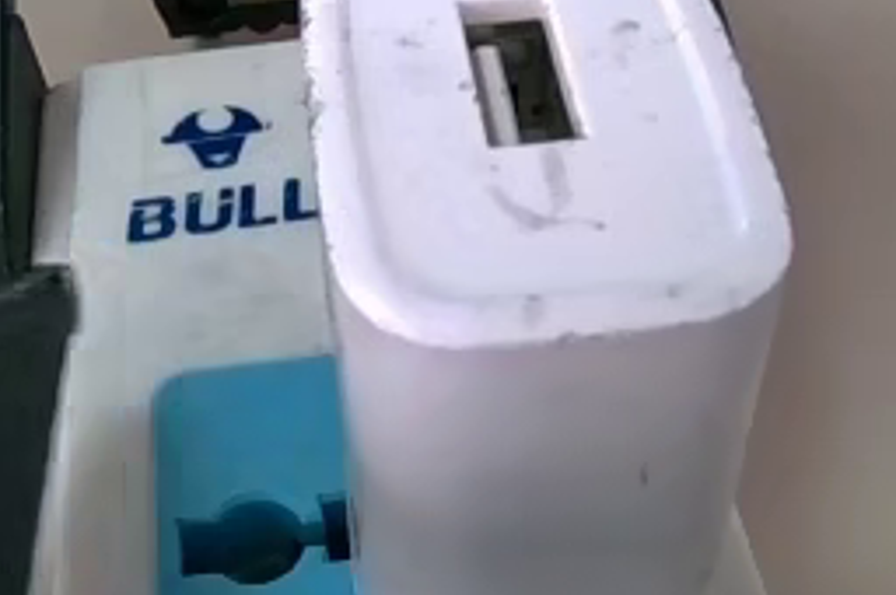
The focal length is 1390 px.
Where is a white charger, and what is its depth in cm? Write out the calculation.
Location: (558, 236)
Endpoints: (338, 326), (780, 283)
Apparent span = sqrt((780 - 338)^2 + (326 - 283)^2) = 444 px
Physical span ≈ 2.4 cm
Depth = focal length * physical span / apparent span = 1390 * 2.4 / 444 = 7.5 cm
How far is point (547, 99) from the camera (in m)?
0.087
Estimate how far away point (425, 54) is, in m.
0.087
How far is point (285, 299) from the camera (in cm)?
12.6
